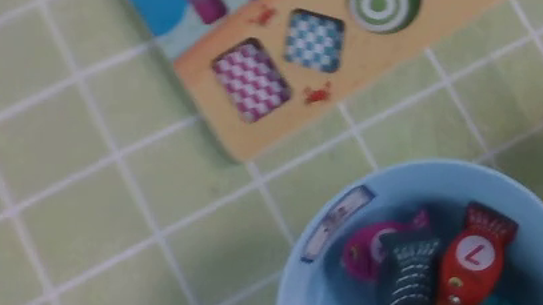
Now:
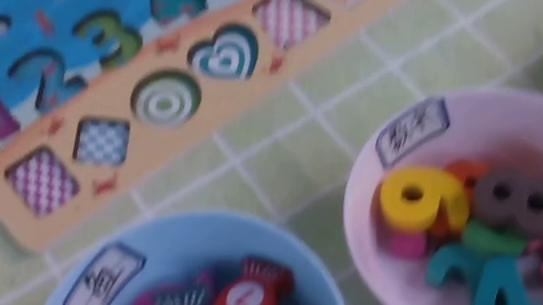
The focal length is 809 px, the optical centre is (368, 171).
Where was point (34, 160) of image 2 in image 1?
[239, 52]
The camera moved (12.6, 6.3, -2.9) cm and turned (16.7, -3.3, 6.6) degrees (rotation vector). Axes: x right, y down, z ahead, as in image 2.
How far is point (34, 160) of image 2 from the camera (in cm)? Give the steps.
Same point in image 1: (239, 52)
Lens distortion: small
With the camera's turn undone = (239, 52) rotated by (-16.7, 3.3, -6.6) degrees = (287, 302)
Disparity in x = 287 - 34 = 253 px
Pixels from centre = 287 - 368 = -81 px
Depth = (focal length * move right - pixels from centre * move ahead) / disparity = (809 * 12.6 - (-81) * (-2.9)) / 253 = (10193.4 - 234.9) / 253 = 9958.5 / 253 = 39.4 cm
